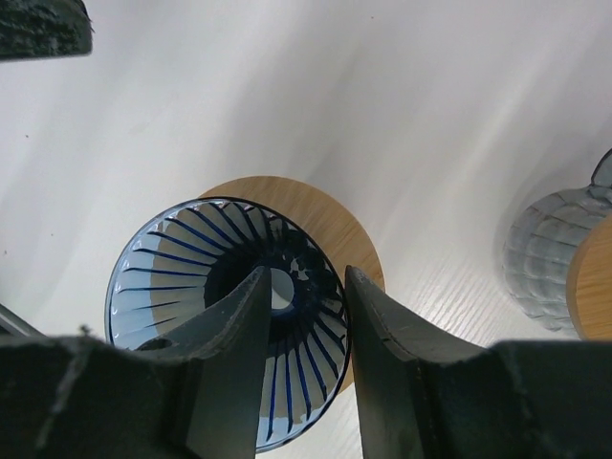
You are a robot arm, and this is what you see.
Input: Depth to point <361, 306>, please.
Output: 102 mm
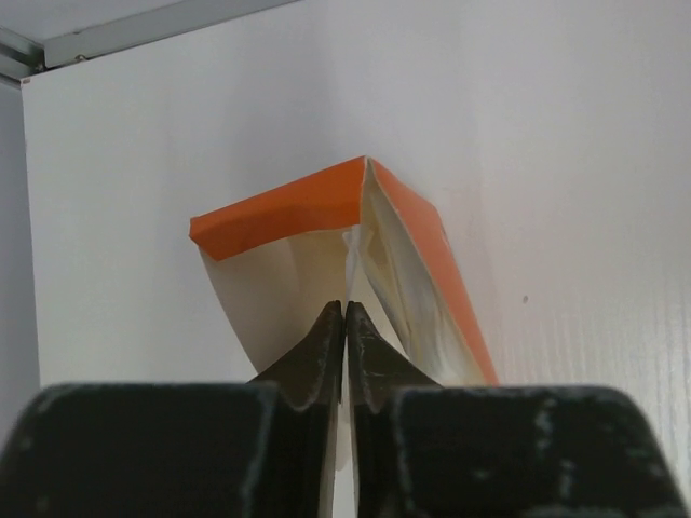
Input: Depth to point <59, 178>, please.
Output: 303 mm
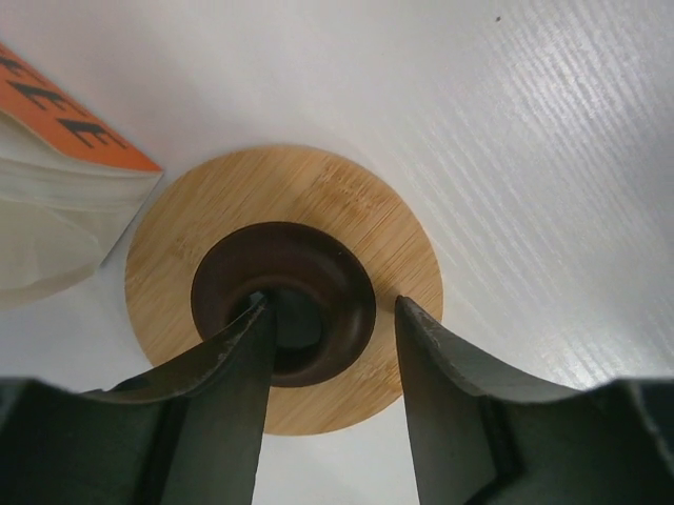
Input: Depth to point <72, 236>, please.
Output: 140 mm
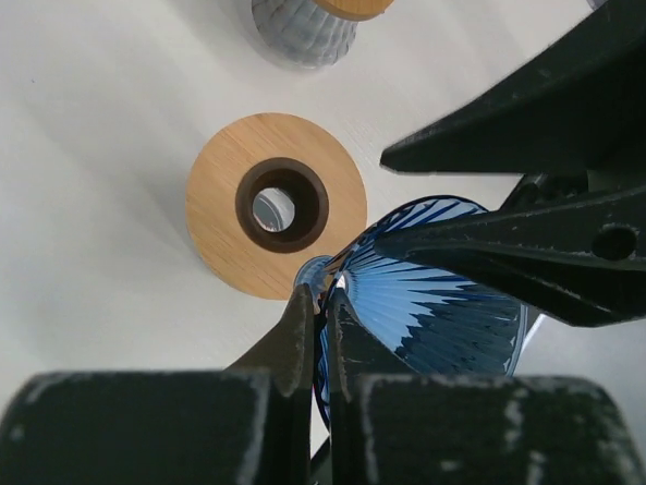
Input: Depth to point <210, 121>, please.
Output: 398 mm
